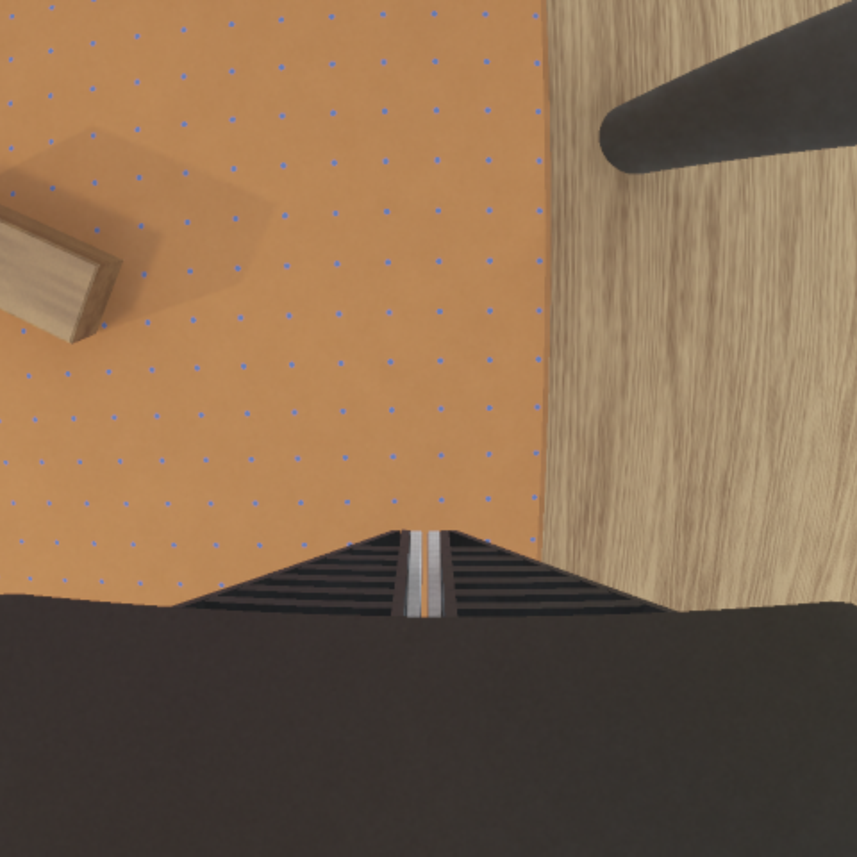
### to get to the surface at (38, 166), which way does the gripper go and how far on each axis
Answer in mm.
111 mm left, 74 mm up and 81 mm forward

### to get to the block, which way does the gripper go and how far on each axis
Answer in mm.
108 mm left, 48 mm up and 62 mm forward

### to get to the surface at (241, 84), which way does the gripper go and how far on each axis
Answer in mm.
50 mm left, 92 mm up and 84 mm forward

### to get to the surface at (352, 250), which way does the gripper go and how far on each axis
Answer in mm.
20 mm left, 45 mm up and 83 mm forward

